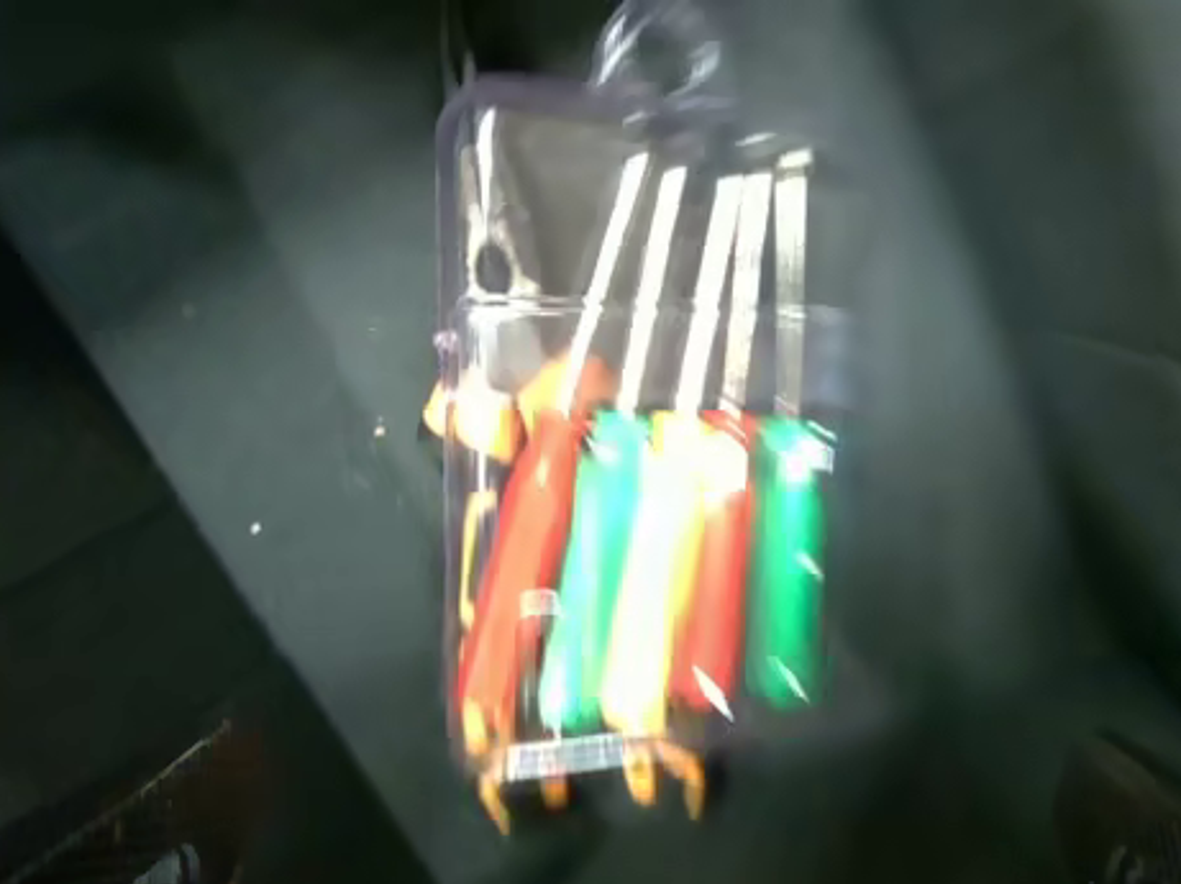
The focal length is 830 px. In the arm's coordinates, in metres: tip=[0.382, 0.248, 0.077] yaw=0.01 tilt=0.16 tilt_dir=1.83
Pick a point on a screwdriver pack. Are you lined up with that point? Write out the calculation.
Screwdriver pack: pixel (641, 462)
Where the gripper would land: (668, 573)
Offset right in the image ~ -0.005 m
Offset up in the image ~ 0.018 m
Image right, in the arm's axes = (cos(yaw), sin(yaw)) = (cos(0.01), sin(0.01)) = (1.000, 0.010)
Image up, in the arm's axes = (-sin(yaw), cos(yaw)) = (-0.010, 1.000)
Move = offset right * image right + offset up * image up = -0.005 * (1.000, 0.010) + 0.018 * (-0.010, 1.000) = (-0.005, 0.018) m
New position = tip + move = (0.382, 0.248) + (-0.005, 0.018) = (0.377, 0.266) m
Length of the move = sqrt((-0.005)**2 + 0.018**2) = 0.019 m
Lined up (within 0.02 m)? 0.019 < 0.02, so yes
